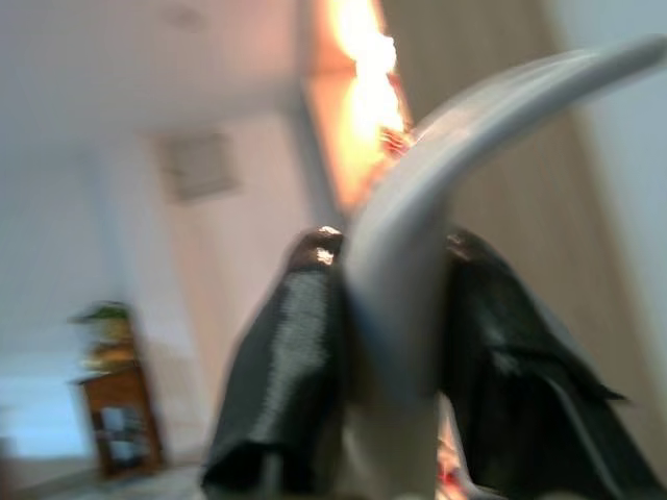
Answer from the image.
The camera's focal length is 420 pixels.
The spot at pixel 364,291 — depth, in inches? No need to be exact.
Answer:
3in
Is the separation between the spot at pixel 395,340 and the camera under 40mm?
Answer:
no
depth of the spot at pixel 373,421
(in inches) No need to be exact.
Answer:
3in
